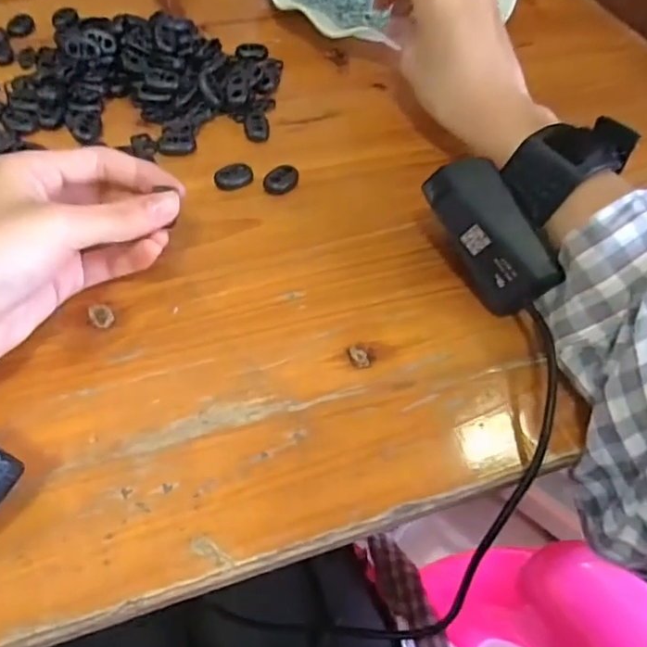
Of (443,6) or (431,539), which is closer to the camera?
(443,6)

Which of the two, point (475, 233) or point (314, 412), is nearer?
point (314, 412)

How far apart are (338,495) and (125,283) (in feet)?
0.453

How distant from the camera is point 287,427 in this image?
23.8 cm

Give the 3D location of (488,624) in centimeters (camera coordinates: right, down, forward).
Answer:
(12.7, 23.3, 46.7)

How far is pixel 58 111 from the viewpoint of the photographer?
33.0 centimetres

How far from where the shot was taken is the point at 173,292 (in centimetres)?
27.0

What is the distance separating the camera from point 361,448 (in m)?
0.237

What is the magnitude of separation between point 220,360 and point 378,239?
0.107 m

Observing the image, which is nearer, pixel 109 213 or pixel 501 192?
pixel 109 213

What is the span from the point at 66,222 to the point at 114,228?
2.1 cm

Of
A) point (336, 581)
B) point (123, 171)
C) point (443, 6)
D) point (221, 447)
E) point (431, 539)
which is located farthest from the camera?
point (431, 539)

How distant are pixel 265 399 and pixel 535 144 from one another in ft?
0.586

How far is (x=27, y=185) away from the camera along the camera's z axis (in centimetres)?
22.0

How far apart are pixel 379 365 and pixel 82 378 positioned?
5.07 inches

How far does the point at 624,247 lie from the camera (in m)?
0.239

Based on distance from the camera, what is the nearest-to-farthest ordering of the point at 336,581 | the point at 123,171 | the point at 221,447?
the point at 221,447, the point at 123,171, the point at 336,581

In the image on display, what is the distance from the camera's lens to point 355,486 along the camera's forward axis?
8.97 inches

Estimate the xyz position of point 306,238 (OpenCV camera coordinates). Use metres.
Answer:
(-0.009, -0.044, 0.301)

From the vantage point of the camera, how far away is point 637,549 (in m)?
0.251

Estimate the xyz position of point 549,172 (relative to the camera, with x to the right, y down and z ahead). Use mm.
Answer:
(105, -71, 281)

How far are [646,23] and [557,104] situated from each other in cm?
20.5

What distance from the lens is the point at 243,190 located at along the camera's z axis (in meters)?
0.316
